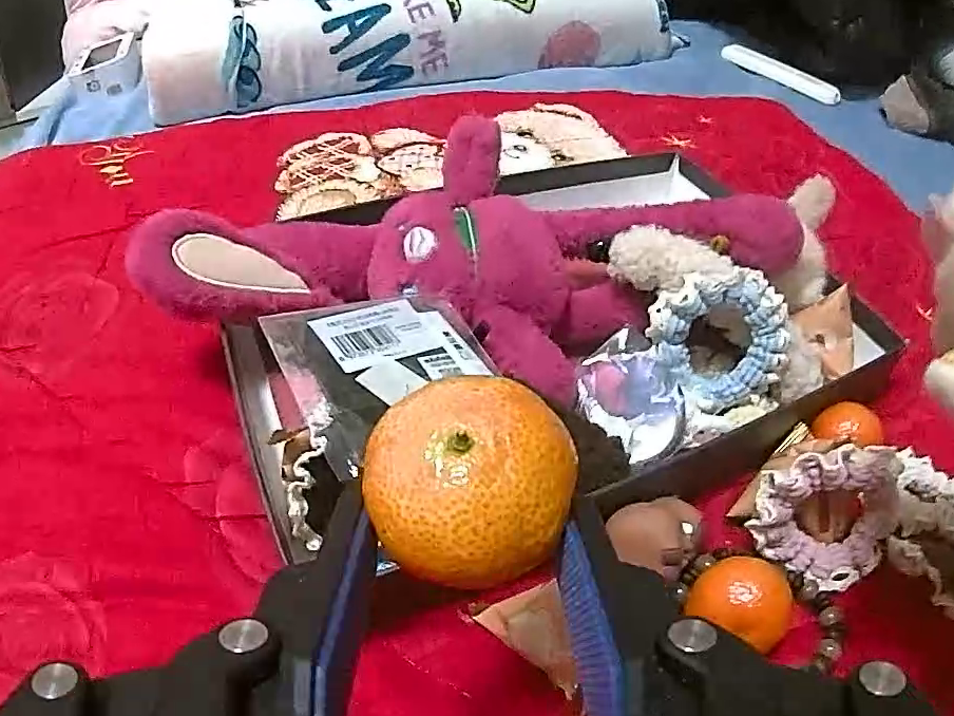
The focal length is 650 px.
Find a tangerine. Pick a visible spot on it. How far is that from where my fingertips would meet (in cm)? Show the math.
Where the fingertips would meet: pixel (463, 512), depth ≈ 13.1 cm
Tangerine: pixel (471, 469), depth ≈ 10.5 cm
Ahead = object depth - fingertip depth = 10.5 - 13.1 = -2.6 cm
Right of the fingertips ≈ 0.1 cm
Down from the fingertips ≈ -1.4 cm
Distance = sqrt(ahead^2 + right^2 + down^2) = sqrt((-2.6)^2 + 0.1^2 + (-1.4)^2) = 3.0 cm
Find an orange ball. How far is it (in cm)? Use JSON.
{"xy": [746, 598], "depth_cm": 19.2}
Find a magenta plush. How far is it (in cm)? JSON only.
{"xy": [464, 245], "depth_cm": 28.1}
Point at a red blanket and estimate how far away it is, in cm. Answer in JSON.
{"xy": [25, 484], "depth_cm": 24.5}
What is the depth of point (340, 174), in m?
0.458
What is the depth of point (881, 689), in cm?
6.3
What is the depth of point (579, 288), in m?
0.312
